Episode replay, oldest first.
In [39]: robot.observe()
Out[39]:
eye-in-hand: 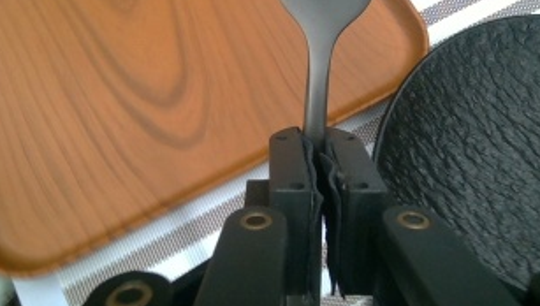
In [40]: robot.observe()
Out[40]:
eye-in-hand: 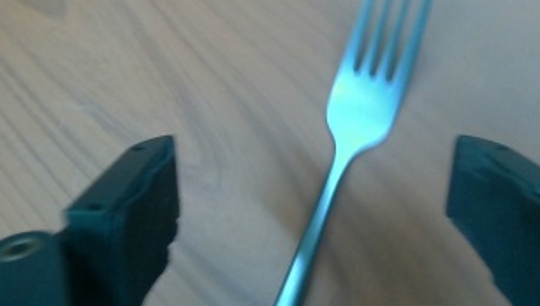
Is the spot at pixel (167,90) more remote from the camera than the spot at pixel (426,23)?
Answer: yes
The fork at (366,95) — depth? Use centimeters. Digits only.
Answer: 13.5
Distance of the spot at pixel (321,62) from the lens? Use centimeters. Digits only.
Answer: 14.1
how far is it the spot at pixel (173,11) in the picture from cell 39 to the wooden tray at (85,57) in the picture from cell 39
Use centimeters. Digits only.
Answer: 5.8
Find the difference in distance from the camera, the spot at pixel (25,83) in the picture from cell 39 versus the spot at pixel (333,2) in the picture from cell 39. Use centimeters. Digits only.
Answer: 12.9
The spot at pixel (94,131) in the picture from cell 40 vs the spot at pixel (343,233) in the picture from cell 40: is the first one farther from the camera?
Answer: yes
